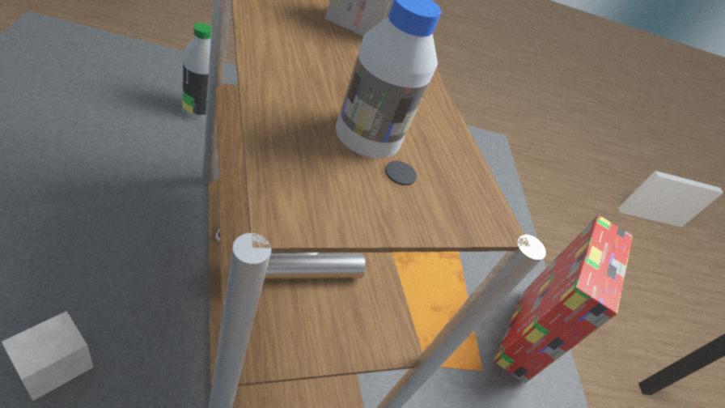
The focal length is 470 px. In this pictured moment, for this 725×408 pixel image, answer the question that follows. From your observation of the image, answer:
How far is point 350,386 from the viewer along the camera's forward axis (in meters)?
0.635

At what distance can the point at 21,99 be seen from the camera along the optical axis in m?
0.812

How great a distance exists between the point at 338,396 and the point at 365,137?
0.416m

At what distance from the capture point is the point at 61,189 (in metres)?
0.716

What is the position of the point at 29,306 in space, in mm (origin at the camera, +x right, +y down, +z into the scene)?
(-415, 128, 591)

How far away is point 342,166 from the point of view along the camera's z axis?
330 mm

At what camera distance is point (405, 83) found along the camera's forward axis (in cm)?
30.1

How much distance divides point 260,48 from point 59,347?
1.287 feet

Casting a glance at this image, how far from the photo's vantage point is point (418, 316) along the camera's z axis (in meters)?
0.745

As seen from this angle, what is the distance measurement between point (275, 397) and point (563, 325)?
0.383m

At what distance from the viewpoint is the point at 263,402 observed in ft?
1.933

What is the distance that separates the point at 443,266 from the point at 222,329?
1.845ft

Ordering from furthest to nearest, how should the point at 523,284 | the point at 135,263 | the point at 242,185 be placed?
the point at 523,284, the point at 135,263, the point at 242,185

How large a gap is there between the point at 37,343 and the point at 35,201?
10.56 inches

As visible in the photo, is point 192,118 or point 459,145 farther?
point 192,118

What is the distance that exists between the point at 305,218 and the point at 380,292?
0.243 meters

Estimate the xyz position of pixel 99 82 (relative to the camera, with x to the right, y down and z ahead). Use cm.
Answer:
(-49.5, -23.0, 89.5)

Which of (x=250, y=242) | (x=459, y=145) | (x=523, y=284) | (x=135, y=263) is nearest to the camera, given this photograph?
(x=250, y=242)

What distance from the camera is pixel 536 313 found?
0.671 meters

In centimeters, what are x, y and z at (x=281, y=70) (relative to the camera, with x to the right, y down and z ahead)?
(-6.6, -10.9, 38.7)

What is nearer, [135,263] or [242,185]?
[242,185]

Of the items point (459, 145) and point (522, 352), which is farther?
point (522, 352)

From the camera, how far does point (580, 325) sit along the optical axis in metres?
0.608
